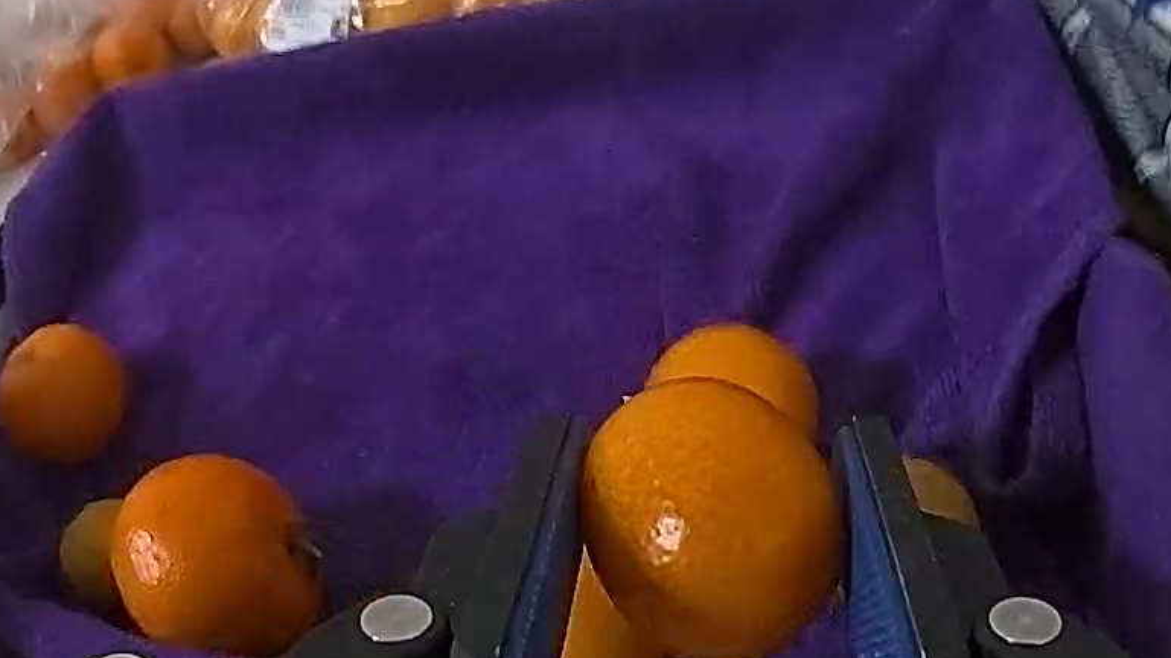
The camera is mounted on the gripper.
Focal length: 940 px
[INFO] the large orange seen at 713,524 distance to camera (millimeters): 103
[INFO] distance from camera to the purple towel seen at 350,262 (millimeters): 252
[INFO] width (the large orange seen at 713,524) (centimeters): 3.0
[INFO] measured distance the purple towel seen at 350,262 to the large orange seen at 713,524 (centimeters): 18.2
